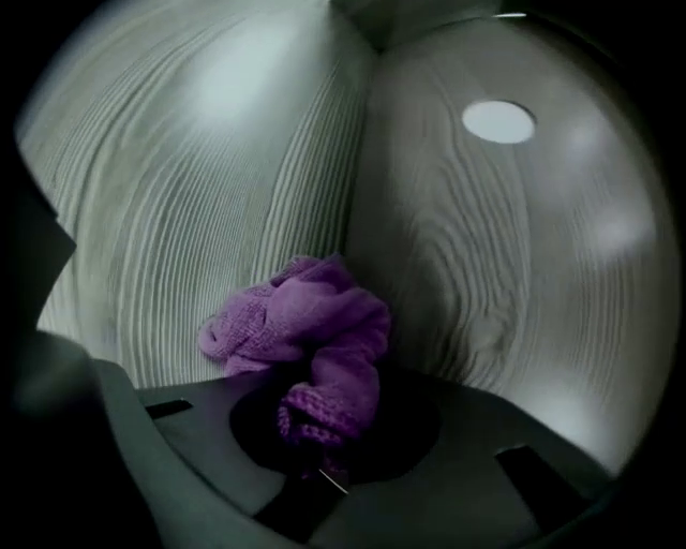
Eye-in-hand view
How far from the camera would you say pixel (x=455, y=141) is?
76 millimetres or so.

